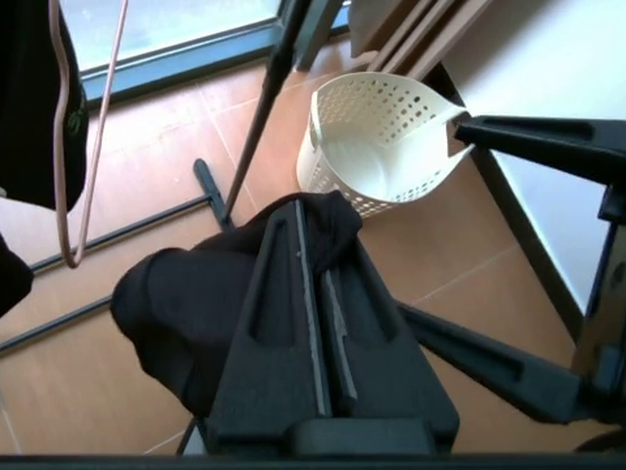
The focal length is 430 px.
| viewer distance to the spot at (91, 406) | 40.5 inches. |
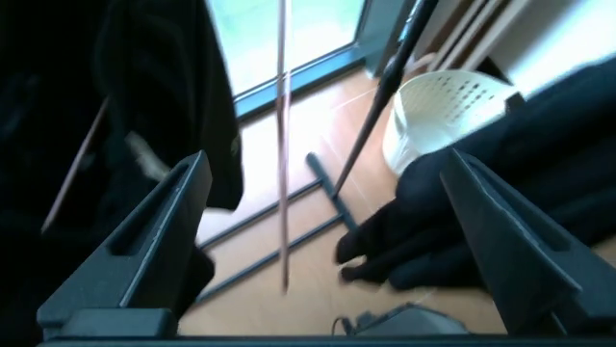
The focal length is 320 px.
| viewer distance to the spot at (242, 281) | 44.0 inches. |
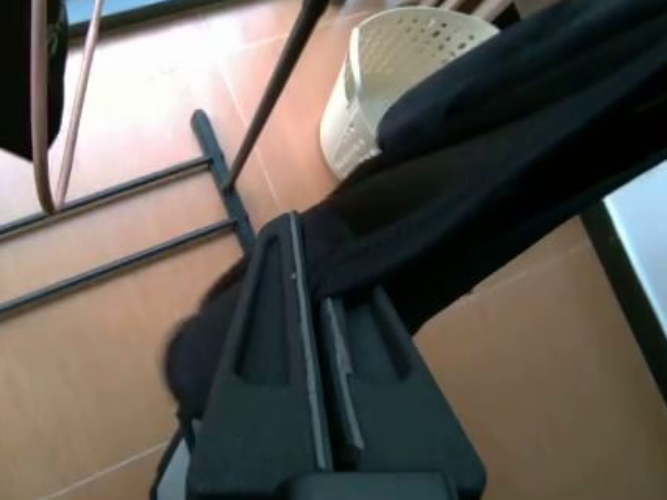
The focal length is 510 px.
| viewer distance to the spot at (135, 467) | 40.3 inches. |
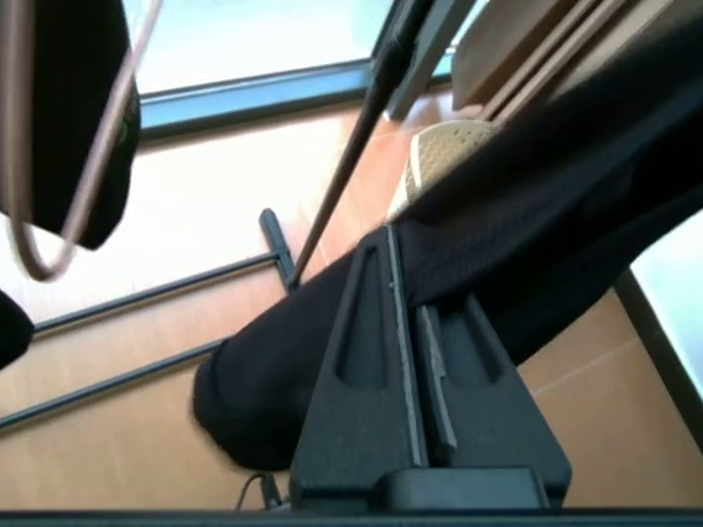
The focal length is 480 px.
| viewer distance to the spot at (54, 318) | 39.6 inches. |
